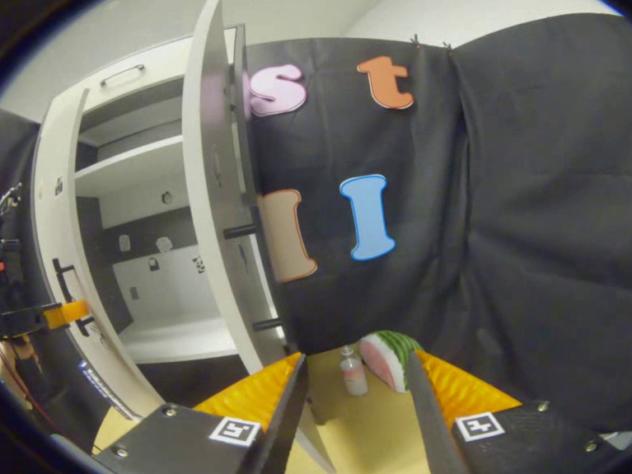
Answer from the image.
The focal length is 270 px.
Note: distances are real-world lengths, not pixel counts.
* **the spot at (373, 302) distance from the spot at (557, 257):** 0.532 metres
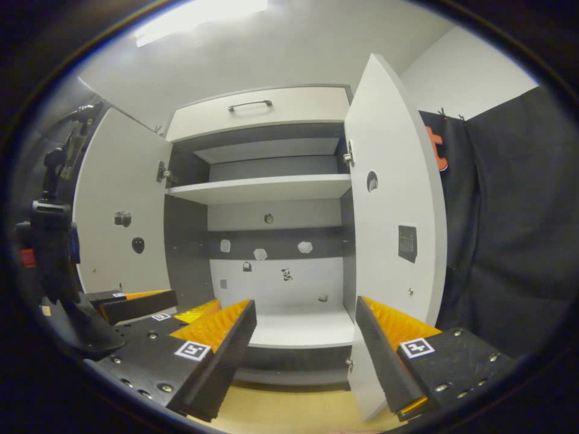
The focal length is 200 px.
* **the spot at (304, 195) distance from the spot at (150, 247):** 0.436 metres
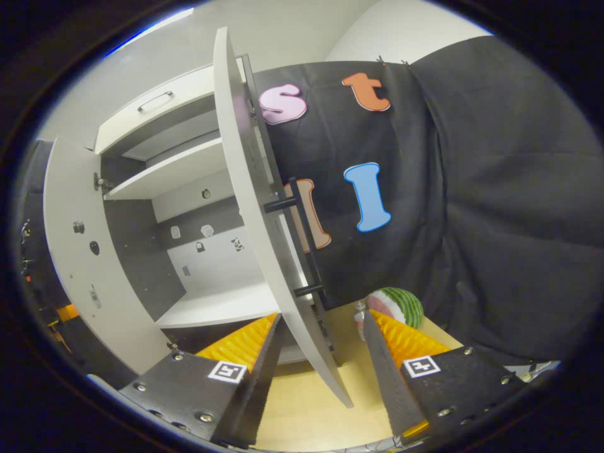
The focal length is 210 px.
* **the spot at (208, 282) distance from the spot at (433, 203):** 0.926 metres
